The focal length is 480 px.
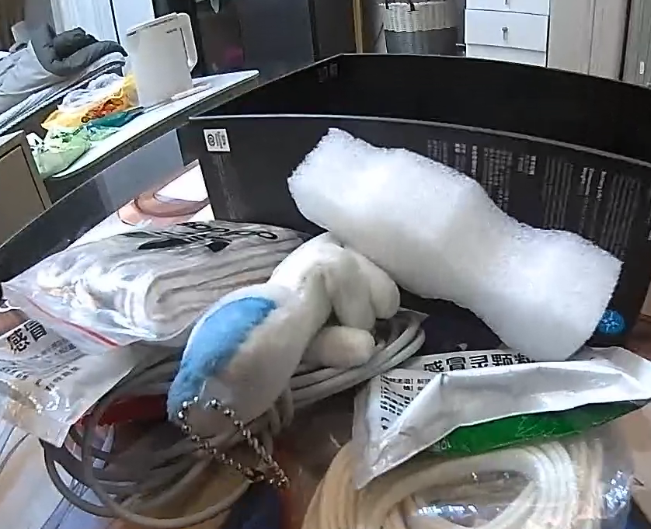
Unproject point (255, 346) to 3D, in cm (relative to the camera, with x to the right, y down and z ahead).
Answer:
(-1.3, 1.4, 8.6)

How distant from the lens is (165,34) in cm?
104.1

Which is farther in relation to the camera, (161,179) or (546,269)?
(161,179)

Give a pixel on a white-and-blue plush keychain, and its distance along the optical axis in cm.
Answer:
[276,328], 9.0 cm

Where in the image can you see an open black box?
(438, 144)

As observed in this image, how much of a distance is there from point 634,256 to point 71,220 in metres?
0.370

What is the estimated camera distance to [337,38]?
7.414 feet

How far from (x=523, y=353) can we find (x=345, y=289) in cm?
4.8

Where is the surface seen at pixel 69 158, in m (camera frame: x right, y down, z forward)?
(-0.527, -0.239, 0.857)

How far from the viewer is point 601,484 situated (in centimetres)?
8.6

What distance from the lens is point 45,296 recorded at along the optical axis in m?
0.122

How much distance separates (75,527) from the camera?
12.4 centimetres

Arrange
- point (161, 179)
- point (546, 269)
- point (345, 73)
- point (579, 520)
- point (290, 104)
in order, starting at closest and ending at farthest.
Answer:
1. point (579, 520)
2. point (546, 269)
3. point (290, 104)
4. point (345, 73)
5. point (161, 179)

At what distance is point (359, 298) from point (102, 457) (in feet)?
0.341

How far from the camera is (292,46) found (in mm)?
2289

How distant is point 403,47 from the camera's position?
203.2cm

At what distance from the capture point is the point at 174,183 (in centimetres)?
33.9

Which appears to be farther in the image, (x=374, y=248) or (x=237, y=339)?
(x=374, y=248)
